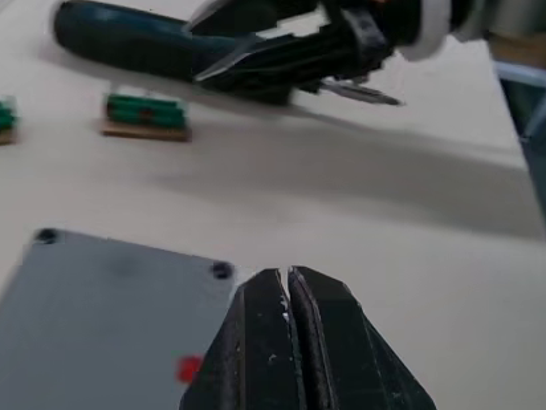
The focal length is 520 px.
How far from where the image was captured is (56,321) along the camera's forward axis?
15.0cm

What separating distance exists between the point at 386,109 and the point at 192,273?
0.811 feet

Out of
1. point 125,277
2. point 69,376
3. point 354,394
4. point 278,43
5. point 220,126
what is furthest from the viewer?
point 220,126

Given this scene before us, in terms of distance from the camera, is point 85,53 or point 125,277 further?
point 85,53

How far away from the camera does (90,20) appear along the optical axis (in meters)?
0.333

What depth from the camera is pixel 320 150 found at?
32.7 centimetres

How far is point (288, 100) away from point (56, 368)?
9.97 inches

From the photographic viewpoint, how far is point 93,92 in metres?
0.327

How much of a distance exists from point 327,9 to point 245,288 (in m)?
0.228

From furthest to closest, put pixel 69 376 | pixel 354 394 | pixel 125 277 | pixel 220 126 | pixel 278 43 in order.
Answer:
1. pixel 220 126
2. pixel 278 43
3. pixel 125 277
4. pixel 69 376
5. pixel 354 394

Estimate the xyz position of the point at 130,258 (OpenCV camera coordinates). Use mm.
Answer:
(-48, 18, 173)

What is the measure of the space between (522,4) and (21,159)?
27.8cm

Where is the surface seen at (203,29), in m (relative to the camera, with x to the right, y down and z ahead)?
(-0.039, -0.098, 0.296)

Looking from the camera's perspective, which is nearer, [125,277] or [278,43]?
[125,277]

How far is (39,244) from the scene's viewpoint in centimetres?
17.0

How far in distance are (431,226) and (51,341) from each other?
0.217 m

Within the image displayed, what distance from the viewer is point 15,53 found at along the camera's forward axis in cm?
34.2

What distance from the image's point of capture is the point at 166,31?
13.13 inches

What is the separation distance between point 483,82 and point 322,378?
0.421 metres

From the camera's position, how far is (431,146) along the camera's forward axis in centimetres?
35.5

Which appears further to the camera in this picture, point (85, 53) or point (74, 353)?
point (85, 53)

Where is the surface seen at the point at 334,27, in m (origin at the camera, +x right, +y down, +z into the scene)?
(0.030, -0.088, 0.269)

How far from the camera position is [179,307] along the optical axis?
0.534 feet
